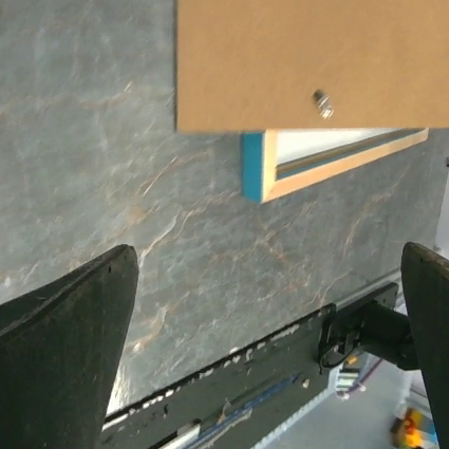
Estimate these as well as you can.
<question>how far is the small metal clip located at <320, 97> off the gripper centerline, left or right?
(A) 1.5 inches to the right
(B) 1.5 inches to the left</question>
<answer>(A) 1.5 inches to the right</answer>
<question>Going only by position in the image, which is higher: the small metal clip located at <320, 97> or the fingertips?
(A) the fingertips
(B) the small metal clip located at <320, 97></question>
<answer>(B) the small metal clip located at <320, 97></answer>
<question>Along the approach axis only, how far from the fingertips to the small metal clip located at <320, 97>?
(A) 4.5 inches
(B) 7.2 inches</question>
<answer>(B) 7.2 inches</answer>
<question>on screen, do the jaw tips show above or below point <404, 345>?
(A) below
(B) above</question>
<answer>(B) above</answer>
